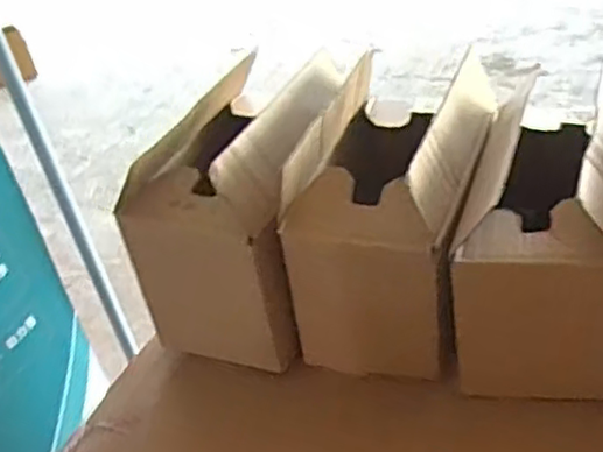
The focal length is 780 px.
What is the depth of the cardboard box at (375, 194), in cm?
72.0
